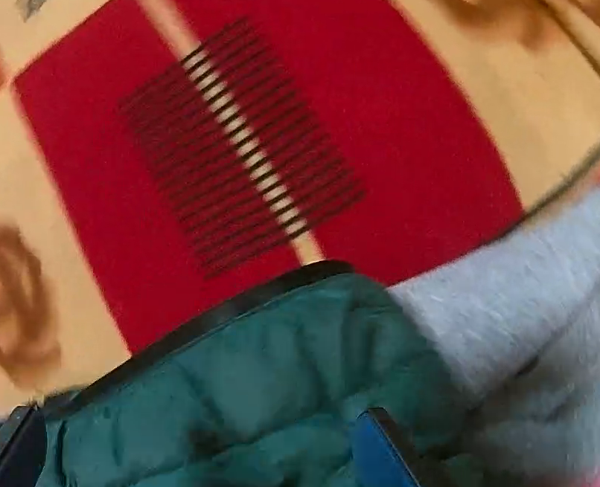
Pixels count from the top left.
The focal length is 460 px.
From where the picture was taken, pixel <65, 61> is about 29.4 cm away.
Along the camera's viewing axis, pixel <97, 68> is 29.3 cm out.
Pixel <441, 419> lies at roughly 18.5 cm from the camera.
Pixel <187, 157> has a depth from the camera of 29.3 cm.
Measured in 3D, the distance from pixel <32, 239> to pixel <346, 165> is 23.7 cm.
The camera sees pixel <32, 239> at a depth of 30.9 cm.
The camera is separated from pixel <519, 192> by 26.3 cm.
